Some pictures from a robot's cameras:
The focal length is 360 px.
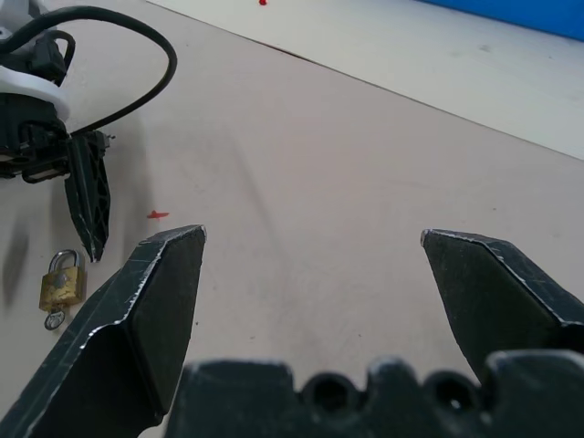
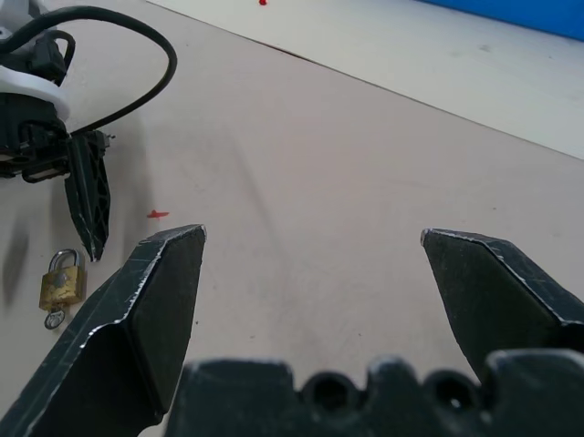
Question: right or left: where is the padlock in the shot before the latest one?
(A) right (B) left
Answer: B

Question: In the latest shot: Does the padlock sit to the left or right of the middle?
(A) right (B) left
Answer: B

